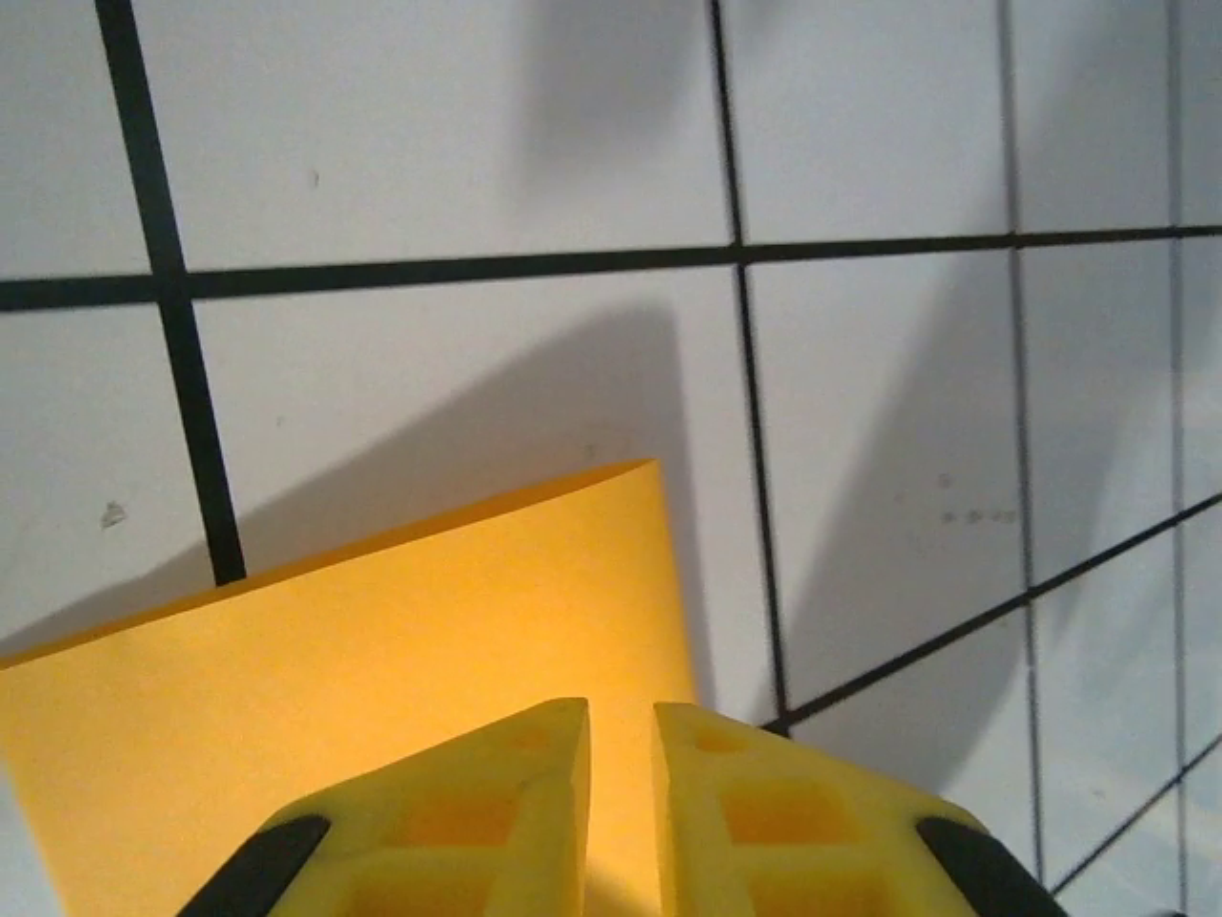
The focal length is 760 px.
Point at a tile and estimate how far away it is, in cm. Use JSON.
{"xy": [884, 352], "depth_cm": 17.5}
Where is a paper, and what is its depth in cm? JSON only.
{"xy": [155, 736], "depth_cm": 10.0}
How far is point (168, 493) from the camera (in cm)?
9.9
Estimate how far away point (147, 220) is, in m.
0.096
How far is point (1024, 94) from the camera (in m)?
0.201
